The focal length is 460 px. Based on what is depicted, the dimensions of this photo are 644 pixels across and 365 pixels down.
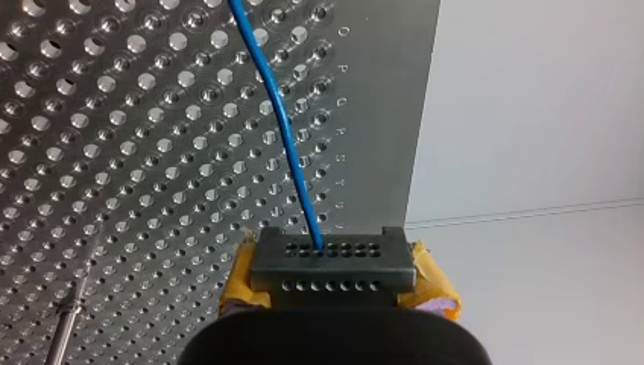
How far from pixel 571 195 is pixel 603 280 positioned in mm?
269

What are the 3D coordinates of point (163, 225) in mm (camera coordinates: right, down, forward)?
(-106, 20, 302)

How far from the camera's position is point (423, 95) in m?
0.263

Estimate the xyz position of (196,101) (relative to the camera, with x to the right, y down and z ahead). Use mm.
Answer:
(-69, -51, 247)

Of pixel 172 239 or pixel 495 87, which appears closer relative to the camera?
pixel 172 239

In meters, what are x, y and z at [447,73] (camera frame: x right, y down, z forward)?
(0.267, -0.263, 0.993)

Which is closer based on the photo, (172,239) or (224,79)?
(224,79)

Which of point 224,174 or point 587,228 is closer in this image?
point 224,174

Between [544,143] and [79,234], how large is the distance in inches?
44.90

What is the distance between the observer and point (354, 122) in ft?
0.884

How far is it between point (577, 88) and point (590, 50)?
0.303ft

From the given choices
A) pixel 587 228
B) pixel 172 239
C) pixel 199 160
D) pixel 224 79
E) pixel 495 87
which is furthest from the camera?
pixel 587 228

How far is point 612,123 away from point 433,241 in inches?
21.06

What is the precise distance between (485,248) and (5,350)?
1106mm

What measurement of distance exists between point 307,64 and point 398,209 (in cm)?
12.7

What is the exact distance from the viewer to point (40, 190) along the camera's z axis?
0.891 ft

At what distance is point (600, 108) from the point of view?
1123 mm

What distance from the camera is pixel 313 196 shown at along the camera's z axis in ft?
0.995

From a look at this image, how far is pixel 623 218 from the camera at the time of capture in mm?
1309

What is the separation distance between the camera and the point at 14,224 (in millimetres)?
285

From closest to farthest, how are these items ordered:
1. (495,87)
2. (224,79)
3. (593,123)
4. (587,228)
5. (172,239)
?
(224,79) < (172,239) < (495,87) < (593,123) < (587,228)

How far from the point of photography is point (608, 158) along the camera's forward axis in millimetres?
1232

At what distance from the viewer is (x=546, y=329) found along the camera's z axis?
103.4 centimetres
